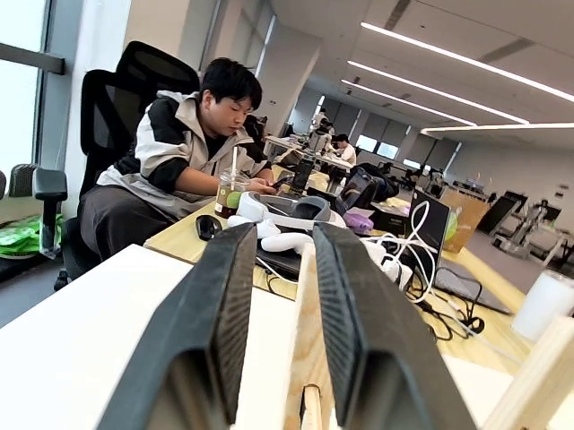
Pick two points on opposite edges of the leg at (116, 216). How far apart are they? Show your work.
Actual size ≈ 23.0 cm
Opposite edges: (83, 240), (141, 199)
Size in the image = √((141 - 83)² + (240 - 199)²) = 71 px
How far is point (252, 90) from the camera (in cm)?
99.2
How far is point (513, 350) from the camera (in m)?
0.628
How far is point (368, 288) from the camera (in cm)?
6.1
